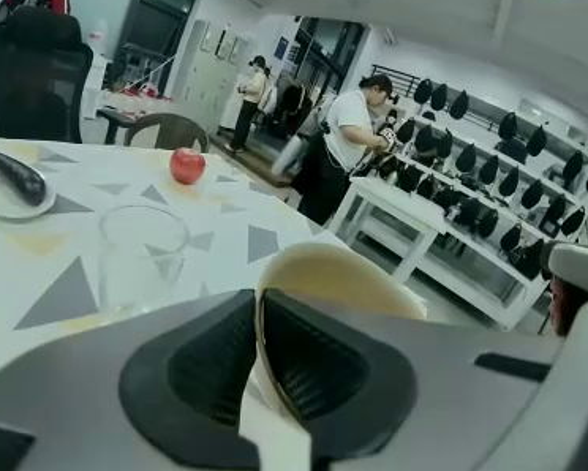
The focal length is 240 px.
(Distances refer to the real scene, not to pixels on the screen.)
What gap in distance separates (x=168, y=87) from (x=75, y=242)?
4.081 m

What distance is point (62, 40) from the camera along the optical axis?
1.545ft

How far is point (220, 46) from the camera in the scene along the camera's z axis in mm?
2701

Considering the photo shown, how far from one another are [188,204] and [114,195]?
0.137 meters

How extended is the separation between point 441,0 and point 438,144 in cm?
178.5

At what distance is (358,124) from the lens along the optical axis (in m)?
1.513

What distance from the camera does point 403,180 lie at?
7.391 feet

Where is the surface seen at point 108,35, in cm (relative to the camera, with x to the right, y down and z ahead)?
(-251.7, -262.4, 188.0)

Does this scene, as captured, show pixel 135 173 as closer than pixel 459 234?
Yes

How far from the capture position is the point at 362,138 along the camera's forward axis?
1520 mm

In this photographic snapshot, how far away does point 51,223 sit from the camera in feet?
0.715

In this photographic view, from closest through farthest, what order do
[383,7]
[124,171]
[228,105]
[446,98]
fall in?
1. [124,171]
2. [446,98]
3. [383,7]
4. [228,105]

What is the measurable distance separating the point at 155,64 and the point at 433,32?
4.098m

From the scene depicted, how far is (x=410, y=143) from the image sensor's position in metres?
2.212

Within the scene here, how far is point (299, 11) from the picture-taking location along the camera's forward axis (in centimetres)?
282.1

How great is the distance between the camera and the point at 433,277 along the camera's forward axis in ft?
7.906

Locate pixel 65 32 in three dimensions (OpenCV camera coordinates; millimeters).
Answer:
(-922, -775, 459)

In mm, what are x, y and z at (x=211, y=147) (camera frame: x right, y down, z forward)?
(-1279, -1333, 3347)

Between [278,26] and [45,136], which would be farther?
[278,26]

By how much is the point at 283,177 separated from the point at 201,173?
285.7 centimetres

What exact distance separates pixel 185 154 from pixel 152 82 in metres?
3.891

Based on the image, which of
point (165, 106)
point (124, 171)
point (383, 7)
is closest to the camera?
point (124, 171)

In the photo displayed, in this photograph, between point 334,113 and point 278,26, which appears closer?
point 334,113
